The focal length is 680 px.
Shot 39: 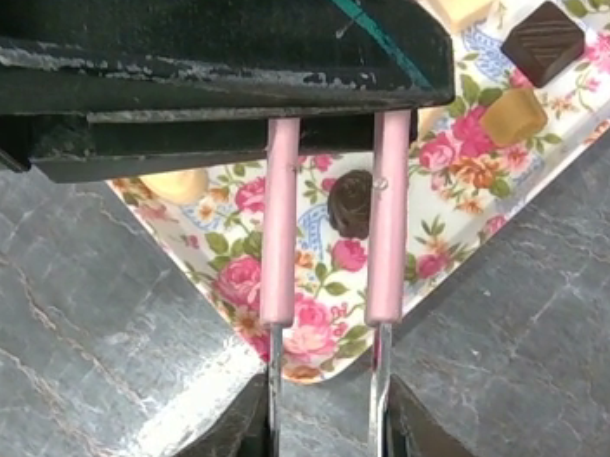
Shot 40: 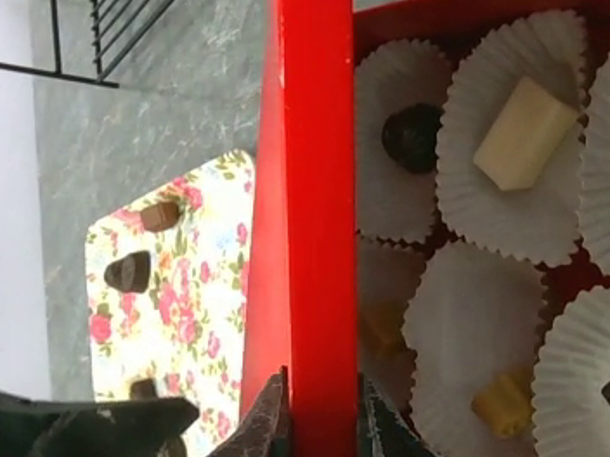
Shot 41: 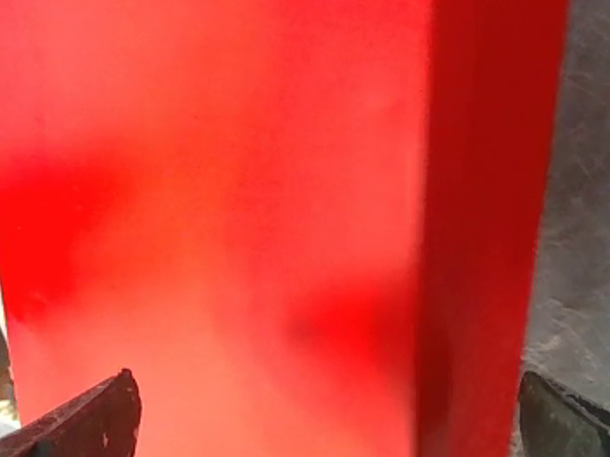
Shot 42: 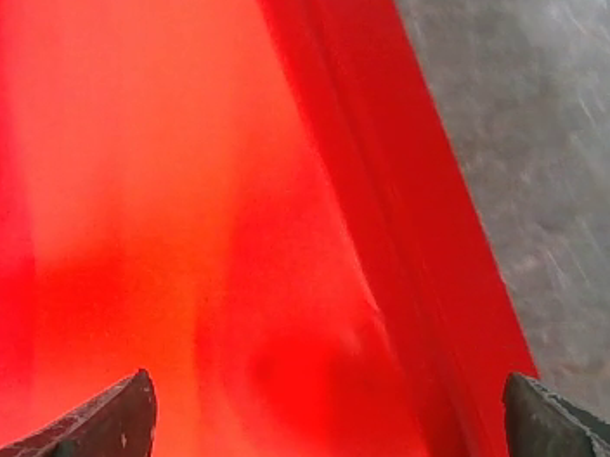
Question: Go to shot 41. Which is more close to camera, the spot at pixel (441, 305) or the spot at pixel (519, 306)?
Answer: spot at pixel (441, 305)

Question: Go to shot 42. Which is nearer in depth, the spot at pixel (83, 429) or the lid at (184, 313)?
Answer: spot at pixel (83, 429)

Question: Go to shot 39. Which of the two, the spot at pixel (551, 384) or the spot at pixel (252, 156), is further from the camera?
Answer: spot at pixel (551, 384)

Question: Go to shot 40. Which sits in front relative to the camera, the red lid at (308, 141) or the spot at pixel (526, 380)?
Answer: red lid at (308, 141)

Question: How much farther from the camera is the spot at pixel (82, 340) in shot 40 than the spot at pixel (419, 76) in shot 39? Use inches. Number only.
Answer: 22.4

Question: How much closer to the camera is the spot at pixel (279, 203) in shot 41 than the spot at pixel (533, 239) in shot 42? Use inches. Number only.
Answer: 2.1

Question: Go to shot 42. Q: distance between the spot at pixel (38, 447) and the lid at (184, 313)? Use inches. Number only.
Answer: 2.8

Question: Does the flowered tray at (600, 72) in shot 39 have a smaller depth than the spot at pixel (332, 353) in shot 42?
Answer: No.

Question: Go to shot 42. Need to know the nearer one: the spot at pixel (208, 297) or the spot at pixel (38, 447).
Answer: spot at pixel (38, 447)

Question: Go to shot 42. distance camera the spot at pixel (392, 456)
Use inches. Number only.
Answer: 5.1

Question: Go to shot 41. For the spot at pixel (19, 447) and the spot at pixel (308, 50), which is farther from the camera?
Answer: spot at pixel (308, 50)

